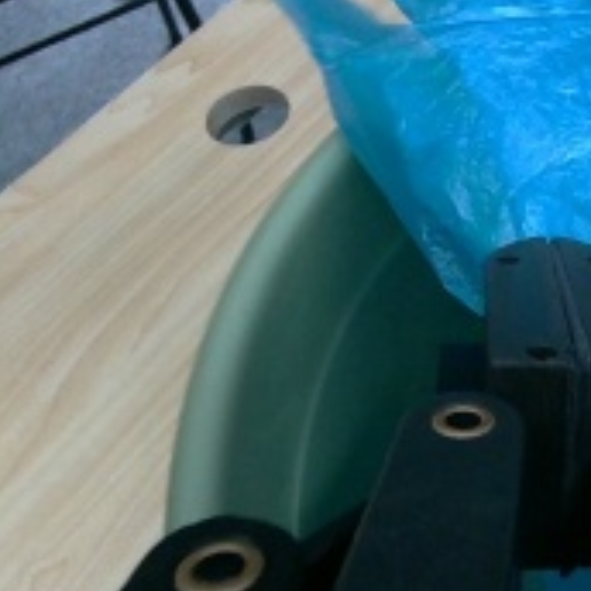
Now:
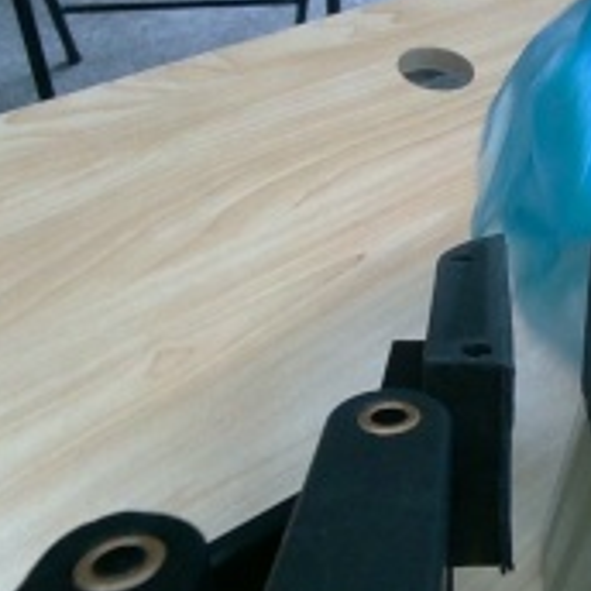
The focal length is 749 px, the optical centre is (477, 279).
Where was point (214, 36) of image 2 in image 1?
[91, 59]
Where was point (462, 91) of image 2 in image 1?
[280, 133]
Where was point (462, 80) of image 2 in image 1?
[279, 116]
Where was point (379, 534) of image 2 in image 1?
on the gripper
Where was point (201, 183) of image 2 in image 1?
[32, 358]
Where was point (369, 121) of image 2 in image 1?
[191, 211]
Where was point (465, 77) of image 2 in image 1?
[282, 111]
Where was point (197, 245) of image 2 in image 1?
[44, 435]
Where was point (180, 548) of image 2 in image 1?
on the gripper
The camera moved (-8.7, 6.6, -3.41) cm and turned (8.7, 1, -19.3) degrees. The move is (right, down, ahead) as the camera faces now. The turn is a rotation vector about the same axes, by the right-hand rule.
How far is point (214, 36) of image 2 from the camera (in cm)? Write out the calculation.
Match in image 1: (91, 59)
Lens distortion: small
With the camera's turn undone = (91, 59) rotated by (-8.7, -1, 19.3) degrees = (165, 63)
Shift in x = 165 − 214 = -49 px
Pixels from centre = 165 − 477 = -312 px
Depth = (focal length × move right − pixels from centre × move ahead) / shift = (749 × (-8.7) − (-312) × (-3.41)) / (-49) = (-6516.3 − 1063.92) / (-49) = -7580.22 / (-49) = 154.7 cm
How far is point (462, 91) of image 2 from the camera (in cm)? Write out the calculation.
Match in image 1: (280, 133)
Lens distortion: small
With the camera's turn undone = (280, 133) rotated by (-8.7, -1, 19.3) degrees = (311, 189)
Shift in x = 311 − 462 = -151 px
Pixels from centre = 311 − 477 = -166 px
Depth = (focal length × move right − pixels from centre × move ahead) / shift = (749 × (-8.7) − (-166) × (-3.41)) / (-151) = (-6516.3 − 566.06) / (-151) = -7082.36 / (-151) = 46.9 cm
